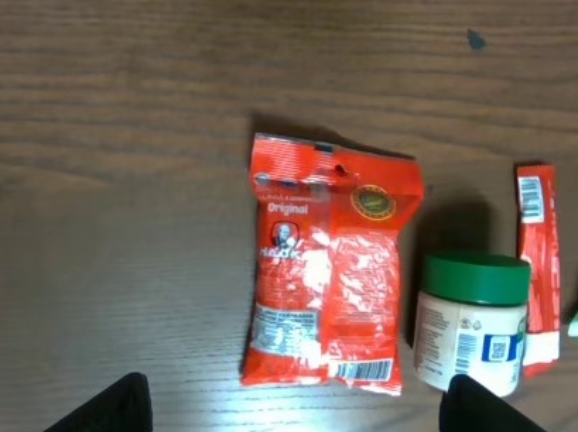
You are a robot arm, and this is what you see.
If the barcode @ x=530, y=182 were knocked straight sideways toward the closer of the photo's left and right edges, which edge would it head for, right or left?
right
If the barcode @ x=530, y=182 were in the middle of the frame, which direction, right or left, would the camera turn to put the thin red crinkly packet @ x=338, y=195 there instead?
left
